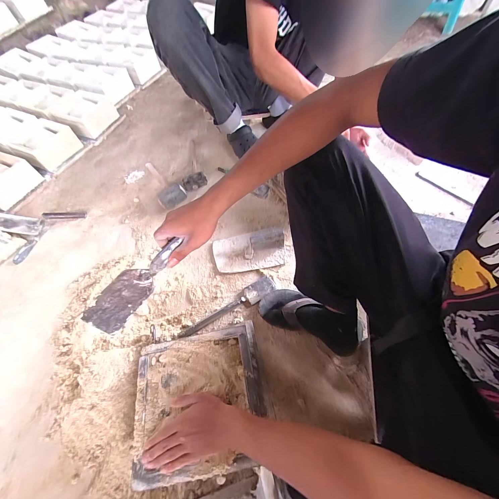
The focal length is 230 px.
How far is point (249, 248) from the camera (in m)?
0.702
